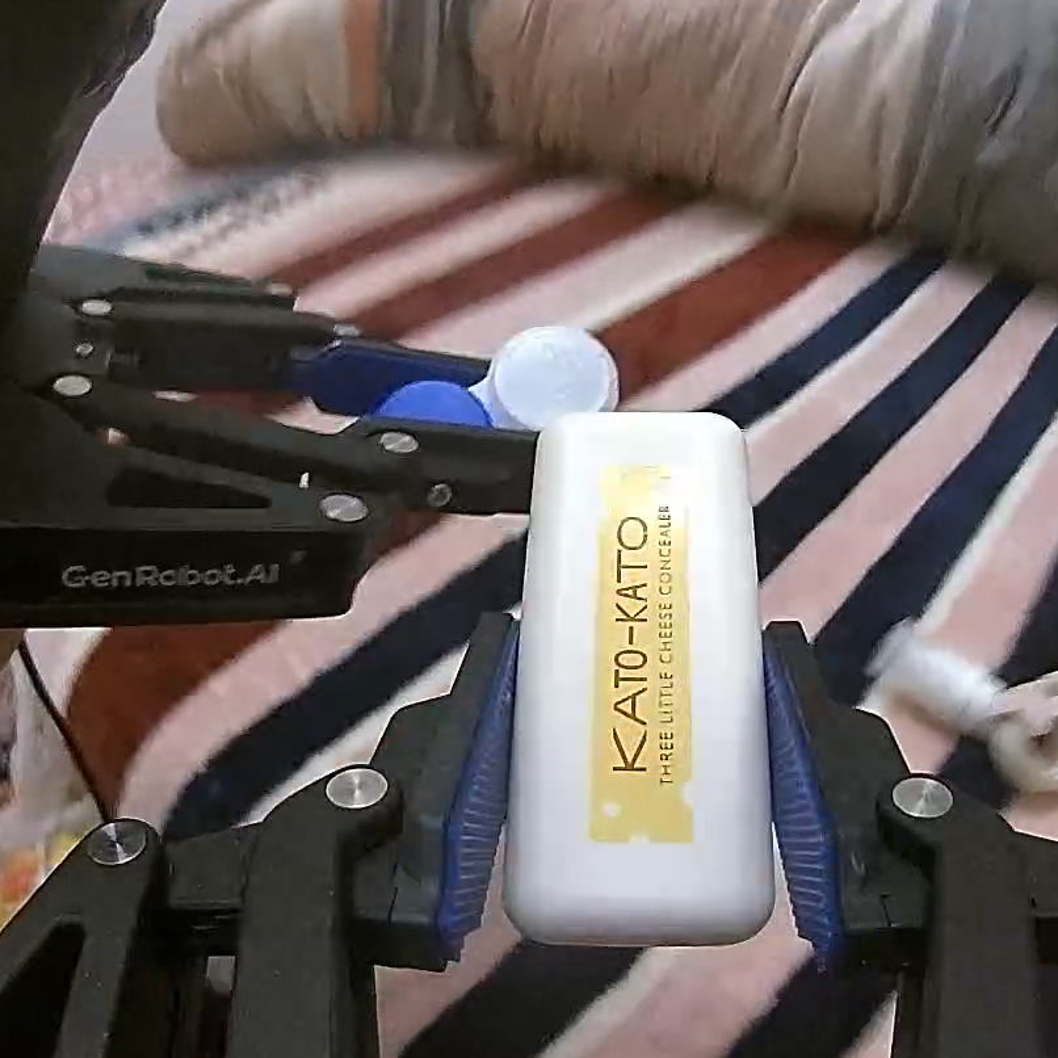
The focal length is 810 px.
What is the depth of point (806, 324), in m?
0.53
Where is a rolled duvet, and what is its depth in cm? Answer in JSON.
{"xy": [893, 106], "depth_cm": 53.4}
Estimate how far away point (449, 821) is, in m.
0.08
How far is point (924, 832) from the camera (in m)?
0.07
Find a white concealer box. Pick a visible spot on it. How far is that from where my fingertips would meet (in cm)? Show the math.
Where the fingertips would meet: at (634, 660), depth ≈ 12.9 cm
White concealer box: at (639, 684), depth ≈ 10.5 cm
Ahead = object depth - fingertip depth = 10.5 - 12.9 = -2.4 cm
Right of the fingertips ≈ 0.1 cm
Down from the fingertips ≈ -0.3 cm
Straight-line distance = √(ahead² + right² + down²) = √((-2.4)² + 0.1² + (-0.3)²) = 2.4 cm
